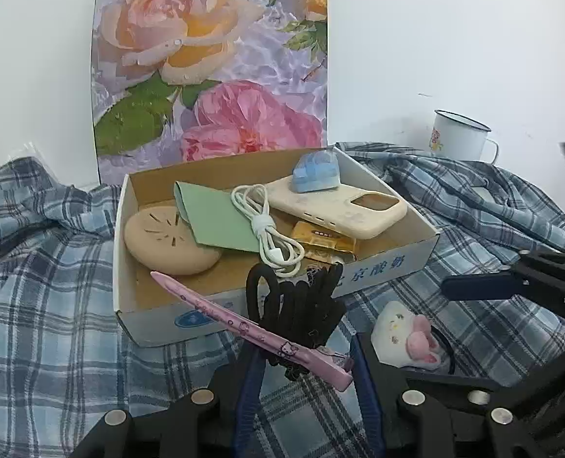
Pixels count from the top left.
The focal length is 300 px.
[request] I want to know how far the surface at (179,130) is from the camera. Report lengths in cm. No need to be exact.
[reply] Around 33 centimeters.
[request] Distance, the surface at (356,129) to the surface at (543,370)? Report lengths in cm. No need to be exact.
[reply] My estimate is 46 centimeters.
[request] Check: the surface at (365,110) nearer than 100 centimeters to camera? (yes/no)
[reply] yes
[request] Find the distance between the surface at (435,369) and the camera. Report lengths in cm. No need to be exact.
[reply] 16 centimeters from the camera.
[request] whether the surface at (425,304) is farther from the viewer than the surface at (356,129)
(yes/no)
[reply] no
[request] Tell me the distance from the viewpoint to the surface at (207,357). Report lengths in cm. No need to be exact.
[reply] 17 centimeters from the camera.
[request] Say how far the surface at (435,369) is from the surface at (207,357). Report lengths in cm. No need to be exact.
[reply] Looks like 15 centimeters.
